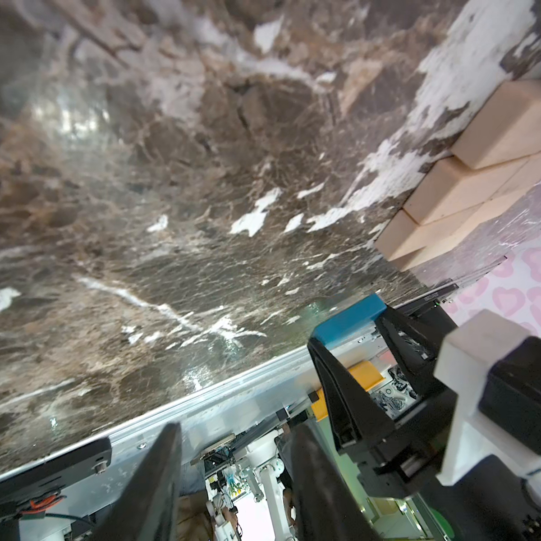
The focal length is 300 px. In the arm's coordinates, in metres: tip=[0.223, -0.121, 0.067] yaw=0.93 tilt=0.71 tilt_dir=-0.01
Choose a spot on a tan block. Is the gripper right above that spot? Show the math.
Tan block: at (531, 109)
Where the gripper would land: (173, 288)
Offset right in the image ≈ 0.149 m
Offset up in the image ≈ 0.038 m
Image right, in the arm's axes = (cos(yaw), sin(yaw)) = (cos(0.93), sin(0.93)) = (0.598, 0.802)
Image up, in the arm's axes = (-sin(yaw), cos(yaw)) = (-0.802, 0.598)
Move = offset right × image right + offset up × image up = 0.149 × (0.598, 0.802) + 0.038 × (-0.802, 0.598) = (0.059, 0.142) m
New position = tip + move = (0.223, -0.121) + (0.059, 0.142) = (0.282, 0.021) m
Distance to move = √(0.059² + 0.142²) = 0.154 m
Lined up (within 0.02 m)? 0.154 ≥ 0.02, so no
